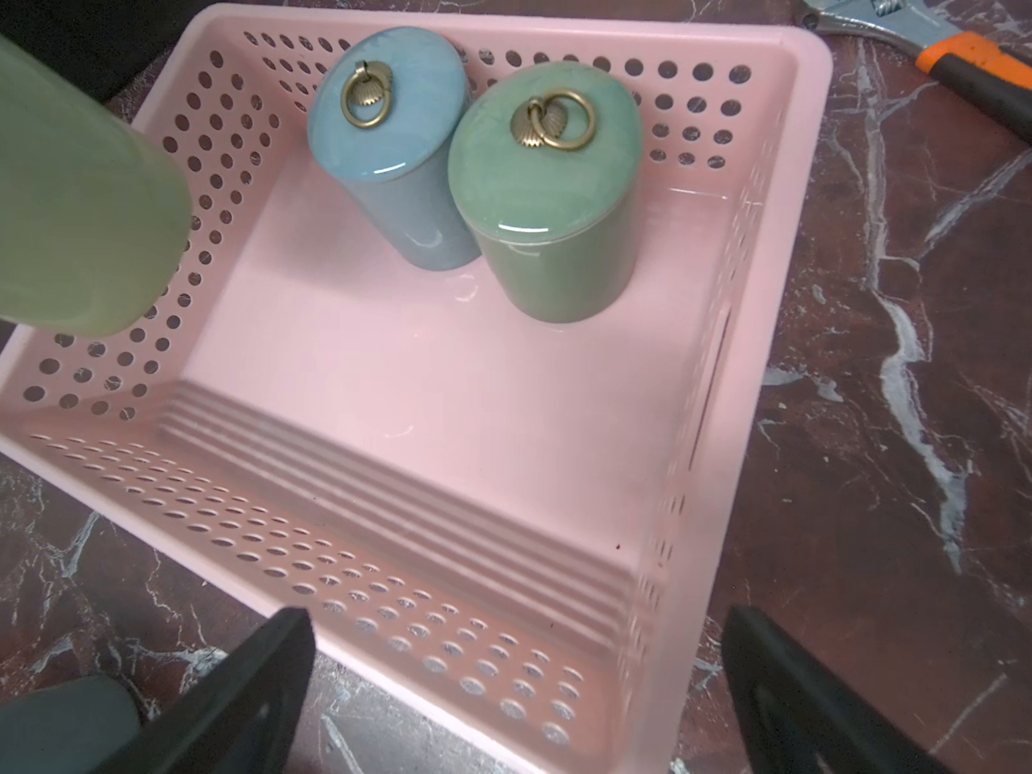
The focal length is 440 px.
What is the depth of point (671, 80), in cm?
19.4
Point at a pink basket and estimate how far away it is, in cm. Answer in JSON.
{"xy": [458, 474], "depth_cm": 23.5}
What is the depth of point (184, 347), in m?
0.293
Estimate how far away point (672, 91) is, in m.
0.199
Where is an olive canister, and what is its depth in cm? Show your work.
Pixel: (545, 159)
Edges: (451, 185), (635, 196)
Size in pixels = sqrt((635 - 451)^2 + (196 - 185)^2) = 184 px
Physical size ≈ 7.3 cm
Distance = focal length * physical size / size in pixels = 440 * 7.3 / 184 = 17.5 cm
